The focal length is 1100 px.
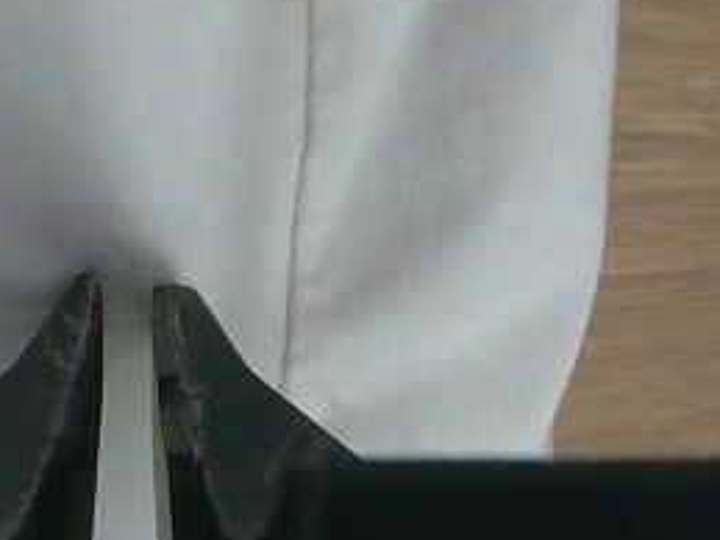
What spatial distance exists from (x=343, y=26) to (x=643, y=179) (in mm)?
82

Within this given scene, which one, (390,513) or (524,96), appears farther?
(524,96)

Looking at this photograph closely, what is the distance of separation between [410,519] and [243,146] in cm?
11.6

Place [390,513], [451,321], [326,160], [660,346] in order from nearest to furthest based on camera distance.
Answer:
[390,513] → [326,160] → [451,321] → [660,346]

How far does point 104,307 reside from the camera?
14.2 cm

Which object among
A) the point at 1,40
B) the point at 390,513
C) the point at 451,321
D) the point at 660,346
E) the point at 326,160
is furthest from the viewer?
the point at 660,346

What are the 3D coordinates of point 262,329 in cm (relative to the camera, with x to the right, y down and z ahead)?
(-1.4, 0.8, 15.8)

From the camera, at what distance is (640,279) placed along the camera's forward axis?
221 mm

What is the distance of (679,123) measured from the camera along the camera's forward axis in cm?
21.3

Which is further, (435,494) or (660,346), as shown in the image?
(660,346)

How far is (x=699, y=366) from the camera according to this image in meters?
0.241

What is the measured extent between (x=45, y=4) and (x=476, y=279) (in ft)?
0.271

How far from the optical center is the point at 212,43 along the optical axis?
0.459 feet

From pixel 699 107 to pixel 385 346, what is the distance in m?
0.085

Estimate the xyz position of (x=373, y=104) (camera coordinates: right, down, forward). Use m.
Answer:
(0.002, -0.024, 0.158)

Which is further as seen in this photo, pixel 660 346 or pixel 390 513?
pixel 660 346

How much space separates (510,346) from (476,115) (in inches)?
1.60

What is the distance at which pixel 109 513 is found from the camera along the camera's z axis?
15.2 centimetres

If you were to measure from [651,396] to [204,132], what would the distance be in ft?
0.421

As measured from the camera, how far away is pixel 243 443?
8.9 cm

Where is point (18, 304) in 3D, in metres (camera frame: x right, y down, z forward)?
(-0.044, 0.005, 0.136)

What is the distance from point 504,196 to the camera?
176 millimetres

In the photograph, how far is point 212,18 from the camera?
0.139 meters
